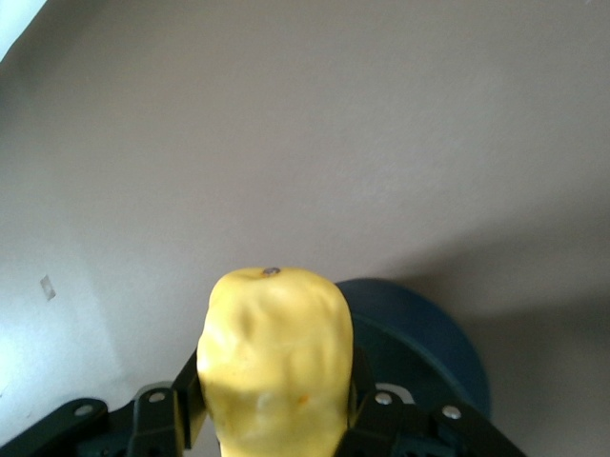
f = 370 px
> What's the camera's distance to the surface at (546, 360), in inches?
9 inches
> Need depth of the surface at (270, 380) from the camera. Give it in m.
0.12 metres
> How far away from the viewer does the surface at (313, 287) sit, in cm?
13 centimetres
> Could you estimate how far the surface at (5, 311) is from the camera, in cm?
54 centimetres
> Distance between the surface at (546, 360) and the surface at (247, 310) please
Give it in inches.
8 inches
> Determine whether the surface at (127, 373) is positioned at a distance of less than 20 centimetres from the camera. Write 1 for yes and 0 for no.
0
